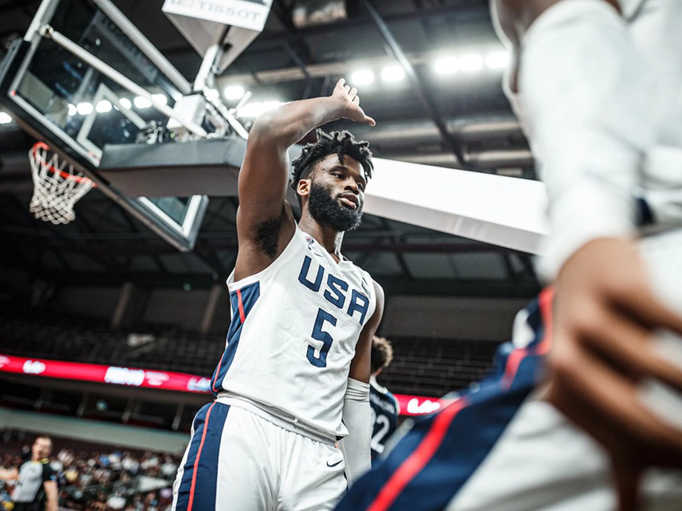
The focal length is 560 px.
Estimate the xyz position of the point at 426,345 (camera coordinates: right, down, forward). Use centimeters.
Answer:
(223, 235, 1455)

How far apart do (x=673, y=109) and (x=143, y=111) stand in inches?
244

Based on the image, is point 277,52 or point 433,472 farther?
point 277,52

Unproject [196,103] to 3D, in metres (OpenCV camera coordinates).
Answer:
(-1.04, -1.10, 4.08)

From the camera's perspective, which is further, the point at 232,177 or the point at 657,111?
the point at 232,177

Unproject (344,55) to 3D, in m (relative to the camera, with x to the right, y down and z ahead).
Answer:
(0.06, -3.52, 9.88)

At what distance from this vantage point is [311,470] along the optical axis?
1722mm

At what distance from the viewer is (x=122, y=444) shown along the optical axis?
1413cm

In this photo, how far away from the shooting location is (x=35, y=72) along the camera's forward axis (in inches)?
174

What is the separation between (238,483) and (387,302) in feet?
49.9

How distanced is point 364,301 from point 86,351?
1626cm

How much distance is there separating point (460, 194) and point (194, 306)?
17.6 m

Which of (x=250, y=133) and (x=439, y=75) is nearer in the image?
(x=250, y=133)

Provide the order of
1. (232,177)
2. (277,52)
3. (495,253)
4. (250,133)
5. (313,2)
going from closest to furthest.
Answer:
(250,133) → (232,177) → (313,2) → (277,52) → (495,253)

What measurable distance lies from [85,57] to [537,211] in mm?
3478

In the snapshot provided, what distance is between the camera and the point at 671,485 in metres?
0.53

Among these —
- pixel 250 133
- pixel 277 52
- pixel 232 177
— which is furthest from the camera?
pixel 277 52

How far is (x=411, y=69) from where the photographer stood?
9113 mm

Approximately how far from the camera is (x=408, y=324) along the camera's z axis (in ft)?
52.5

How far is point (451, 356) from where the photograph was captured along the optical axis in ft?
44.9

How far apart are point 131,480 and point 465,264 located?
9.61 m

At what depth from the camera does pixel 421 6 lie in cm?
849

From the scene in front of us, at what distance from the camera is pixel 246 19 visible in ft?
13.0
